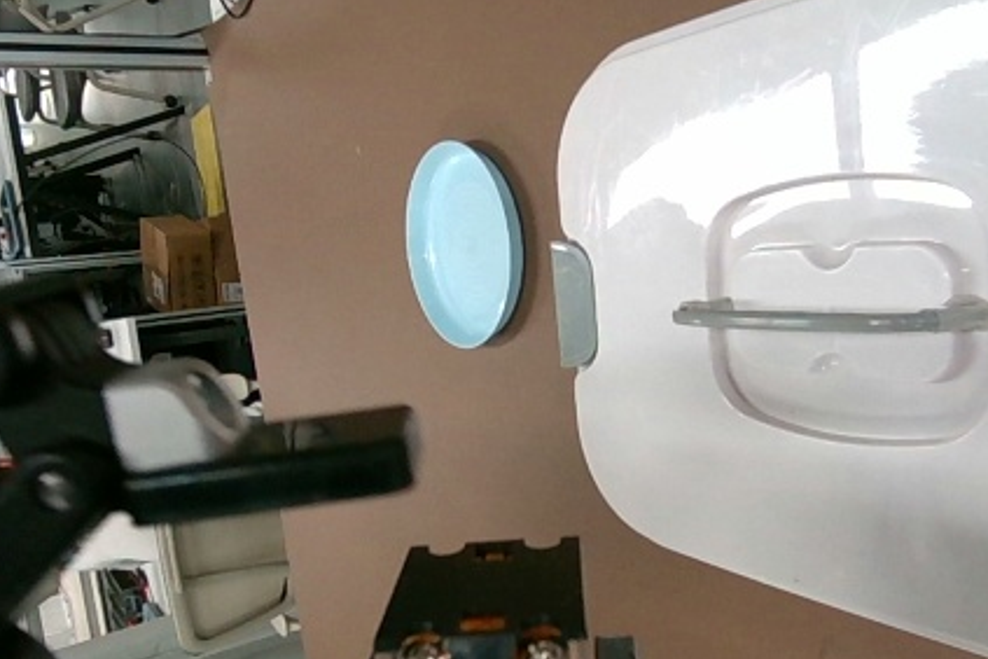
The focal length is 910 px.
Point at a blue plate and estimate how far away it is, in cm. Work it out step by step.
Pixel: (463, 244)
Opposite edges: (464, 146), (464, 347)
Span in pixels = 347 - 146 = 201 px
Actual span: about 18.4 cm
Distance = focal length * actual span / span in pixels = 910 * 18.4 / 201 = 83.3 cm
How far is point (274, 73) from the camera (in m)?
1.169
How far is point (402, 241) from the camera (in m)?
0.950
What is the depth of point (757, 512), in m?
0.389
